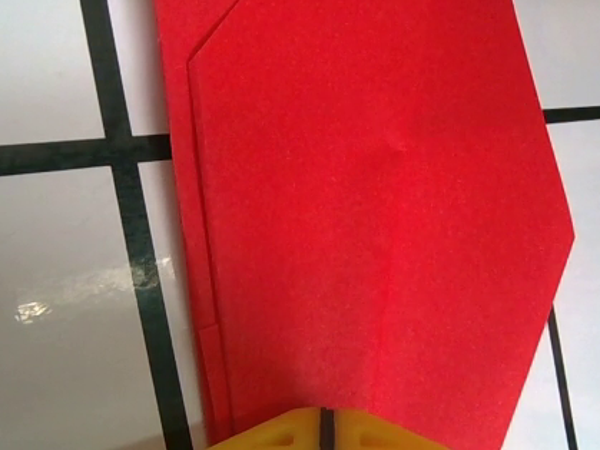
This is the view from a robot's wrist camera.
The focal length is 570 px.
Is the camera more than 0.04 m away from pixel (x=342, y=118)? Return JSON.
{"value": true}
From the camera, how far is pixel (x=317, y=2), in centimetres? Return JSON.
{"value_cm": 10.2}
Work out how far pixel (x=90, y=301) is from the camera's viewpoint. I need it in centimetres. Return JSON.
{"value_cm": 7.9}
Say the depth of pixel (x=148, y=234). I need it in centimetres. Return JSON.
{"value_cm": 8.5}
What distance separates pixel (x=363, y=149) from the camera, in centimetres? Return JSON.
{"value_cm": 10.4}
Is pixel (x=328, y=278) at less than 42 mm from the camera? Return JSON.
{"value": false}
